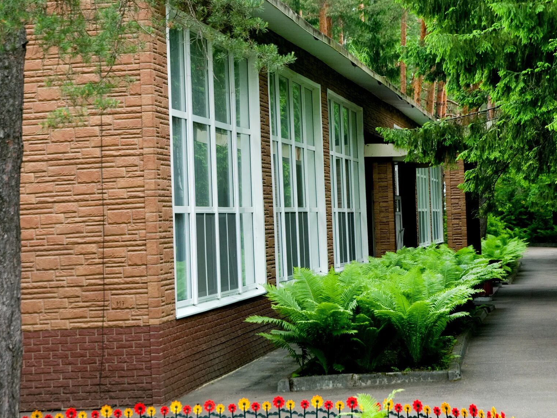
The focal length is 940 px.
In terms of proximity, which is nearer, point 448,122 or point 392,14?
point 448,122

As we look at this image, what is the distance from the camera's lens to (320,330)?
10776 mm

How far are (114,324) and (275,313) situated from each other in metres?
4.21

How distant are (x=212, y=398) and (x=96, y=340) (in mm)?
1399

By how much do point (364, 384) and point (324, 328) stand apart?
0.80 metres

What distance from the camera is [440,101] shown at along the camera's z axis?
131 ft

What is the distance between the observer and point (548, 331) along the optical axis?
15.6 m

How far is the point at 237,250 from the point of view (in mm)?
12780

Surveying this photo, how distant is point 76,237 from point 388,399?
4.30 metres

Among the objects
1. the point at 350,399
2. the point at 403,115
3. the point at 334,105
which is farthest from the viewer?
the point at 403,115

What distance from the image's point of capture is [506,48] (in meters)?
13.2

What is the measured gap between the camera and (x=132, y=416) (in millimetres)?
9168

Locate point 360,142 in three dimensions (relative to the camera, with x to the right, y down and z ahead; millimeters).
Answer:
(1890, -1522, 21499)

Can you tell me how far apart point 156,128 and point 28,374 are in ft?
9.61

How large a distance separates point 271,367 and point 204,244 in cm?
206

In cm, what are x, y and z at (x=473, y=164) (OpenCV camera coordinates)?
(564, -128, 2699)

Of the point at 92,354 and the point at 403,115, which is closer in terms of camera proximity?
the point at 92,354

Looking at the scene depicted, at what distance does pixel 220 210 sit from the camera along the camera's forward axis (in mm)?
12188

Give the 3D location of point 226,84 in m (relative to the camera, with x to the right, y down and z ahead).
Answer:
(-0.69, -1.67, 12.60)

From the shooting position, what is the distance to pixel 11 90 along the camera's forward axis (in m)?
7.65

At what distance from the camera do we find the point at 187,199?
435 inches

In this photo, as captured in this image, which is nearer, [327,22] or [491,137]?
[491,137]

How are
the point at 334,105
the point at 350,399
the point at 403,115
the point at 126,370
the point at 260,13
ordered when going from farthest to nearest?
the point at 403,115
the point at 334,105
the point at 260,13
the point at 126,370
the point at 350,399
